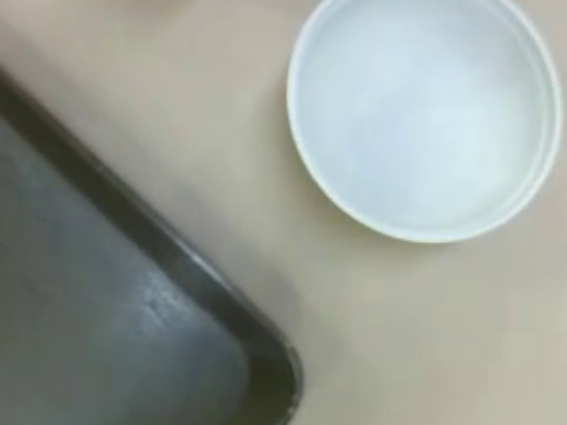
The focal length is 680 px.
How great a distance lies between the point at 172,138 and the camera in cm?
30.3

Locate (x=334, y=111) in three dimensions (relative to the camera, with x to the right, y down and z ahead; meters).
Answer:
(0.024, -0.047, 0.315)

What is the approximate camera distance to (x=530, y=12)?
33.9 cm

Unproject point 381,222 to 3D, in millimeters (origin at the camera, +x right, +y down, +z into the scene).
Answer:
(44, 4, 303)

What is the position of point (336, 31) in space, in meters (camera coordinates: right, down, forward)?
(0.026, -0.086, 0.317)

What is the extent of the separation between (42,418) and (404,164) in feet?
0.67

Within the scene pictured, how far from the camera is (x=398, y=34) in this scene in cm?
32.3

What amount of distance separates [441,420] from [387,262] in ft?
0.28

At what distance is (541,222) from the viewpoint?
0.34 metres

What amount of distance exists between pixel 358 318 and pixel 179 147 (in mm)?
114

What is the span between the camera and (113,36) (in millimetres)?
299

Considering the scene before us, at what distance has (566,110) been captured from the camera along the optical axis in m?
0.34

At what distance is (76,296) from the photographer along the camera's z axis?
0.29 m

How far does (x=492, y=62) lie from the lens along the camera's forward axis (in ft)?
1.09

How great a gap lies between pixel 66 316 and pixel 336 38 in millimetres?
178

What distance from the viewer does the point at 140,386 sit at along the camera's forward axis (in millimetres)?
293

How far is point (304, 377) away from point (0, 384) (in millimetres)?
140

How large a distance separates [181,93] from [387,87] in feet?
0.32
